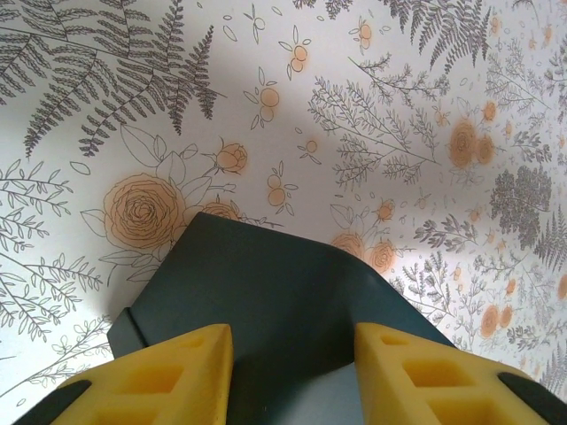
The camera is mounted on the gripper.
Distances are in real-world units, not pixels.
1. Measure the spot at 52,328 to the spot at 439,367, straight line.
Approximately 0.172 meters.
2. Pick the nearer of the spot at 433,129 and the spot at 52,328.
The spot at 52,328 is closer to the camera.
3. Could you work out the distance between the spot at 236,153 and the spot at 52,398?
Straight line: 0.159 meters.
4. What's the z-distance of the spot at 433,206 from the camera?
Looks like 0.314 meters.
